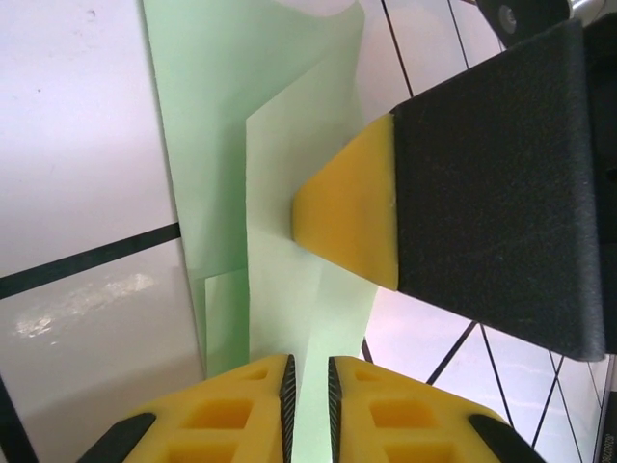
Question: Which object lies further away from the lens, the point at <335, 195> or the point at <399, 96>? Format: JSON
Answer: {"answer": "point at <399, 96>"}

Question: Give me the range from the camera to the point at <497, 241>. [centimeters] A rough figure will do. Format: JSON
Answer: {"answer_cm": 7}

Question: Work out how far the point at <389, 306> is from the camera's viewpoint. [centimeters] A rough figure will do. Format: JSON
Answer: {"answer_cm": 16}

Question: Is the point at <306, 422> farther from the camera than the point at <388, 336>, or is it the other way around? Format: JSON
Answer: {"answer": "point at <388, 336>"}

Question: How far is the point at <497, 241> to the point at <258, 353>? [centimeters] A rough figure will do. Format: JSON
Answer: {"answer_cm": 7}

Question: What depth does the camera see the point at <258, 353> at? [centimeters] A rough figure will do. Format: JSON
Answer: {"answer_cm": 11}

